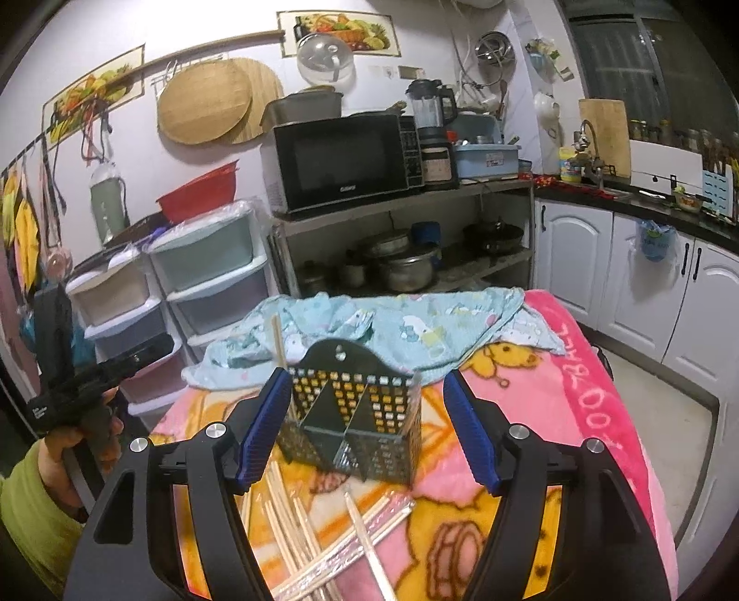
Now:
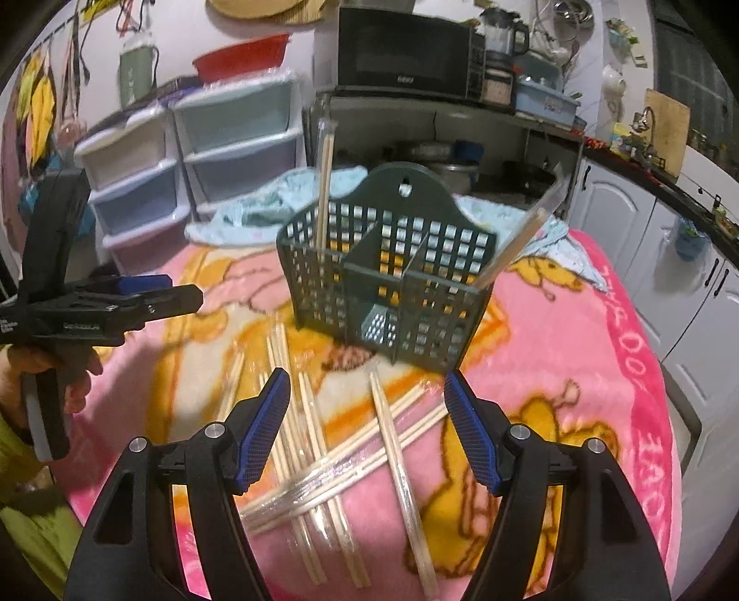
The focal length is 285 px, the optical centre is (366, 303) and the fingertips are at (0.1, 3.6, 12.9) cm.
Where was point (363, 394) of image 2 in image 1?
[342, 508]
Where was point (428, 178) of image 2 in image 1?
[355, 345]
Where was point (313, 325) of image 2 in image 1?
[299, 460]
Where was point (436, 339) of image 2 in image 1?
[387, 464]
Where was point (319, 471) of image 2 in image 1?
[317, 564]
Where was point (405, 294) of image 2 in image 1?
[352, 444]
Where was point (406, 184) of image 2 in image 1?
[340, 352]
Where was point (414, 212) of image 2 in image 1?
[353, 370]
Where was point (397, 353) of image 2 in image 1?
[364, 474]
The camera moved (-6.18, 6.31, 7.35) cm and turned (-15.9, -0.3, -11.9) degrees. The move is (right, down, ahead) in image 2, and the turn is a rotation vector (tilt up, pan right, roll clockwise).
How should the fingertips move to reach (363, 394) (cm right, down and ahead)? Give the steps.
Same point in image 1: (342, 508)
Lens distortion: too large to triangulate
Depth by eye ≈ 24.0 cm
Right of the camera ≈ -0.3 cm
Down from the camera ≈ 7.9 cm
Offset = (right, down, depth) - fingertips = (-0.3, 7.9, 24.0) - (0.1, 3.6, 12.9) = (-0.4, 4.3, 11.1) cm
Between the fingers? no
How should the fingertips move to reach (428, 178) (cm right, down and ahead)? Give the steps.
Same point in image 1: (355, 345)
Lens distortion: too large to triangulate
Depth by eye ≈ 21.6 cm
Right of the camera ≈ 5.1 cm
Down from the camera ≈ -10.4 cm
Offset = (right, down, depth) - fingertips = (5.1, -10.4, 21.6) - (0.1, 3.6, 12.9) = (5.0, -14.0, 8.7) cm
Between the fingers? no
